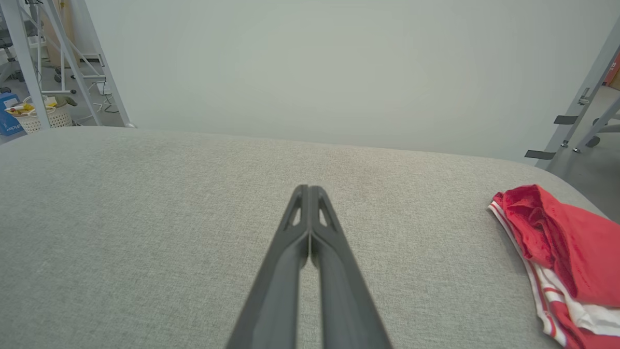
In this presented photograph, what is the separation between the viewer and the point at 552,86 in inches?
20.95

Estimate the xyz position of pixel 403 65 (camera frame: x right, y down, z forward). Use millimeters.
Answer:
(205, -240, 564)

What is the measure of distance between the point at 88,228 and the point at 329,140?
549mm

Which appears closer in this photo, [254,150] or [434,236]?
[434,236]

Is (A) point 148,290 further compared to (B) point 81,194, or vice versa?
(B) point 81,194

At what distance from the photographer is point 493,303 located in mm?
227

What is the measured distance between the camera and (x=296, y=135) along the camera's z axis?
71.6cm

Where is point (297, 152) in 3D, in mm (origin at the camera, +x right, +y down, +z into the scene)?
(-21, -38, 435)

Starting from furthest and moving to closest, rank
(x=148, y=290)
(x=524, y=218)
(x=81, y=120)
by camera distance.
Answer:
1. (x=81, y=120)
2. (x=524, y=218)
3. (x=148, y=290)

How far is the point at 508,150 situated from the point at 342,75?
446 mm

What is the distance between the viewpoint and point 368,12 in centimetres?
51.7

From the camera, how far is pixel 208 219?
0.955ft

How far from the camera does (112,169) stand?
367 mm

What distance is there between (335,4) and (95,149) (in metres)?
0.535

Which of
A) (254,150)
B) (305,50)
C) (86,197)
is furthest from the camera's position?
(305,50)

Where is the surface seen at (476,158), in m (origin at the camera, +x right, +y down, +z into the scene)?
(0.299, -0.029, 0.465)

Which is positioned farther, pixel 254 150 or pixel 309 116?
pixel 309 116

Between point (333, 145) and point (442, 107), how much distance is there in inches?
12.45

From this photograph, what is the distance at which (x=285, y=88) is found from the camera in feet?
2.113

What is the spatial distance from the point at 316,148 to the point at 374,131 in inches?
10.54

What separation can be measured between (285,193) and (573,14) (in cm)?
62.6

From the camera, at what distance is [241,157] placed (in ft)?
1.347

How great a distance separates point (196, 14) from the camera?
0.580 m
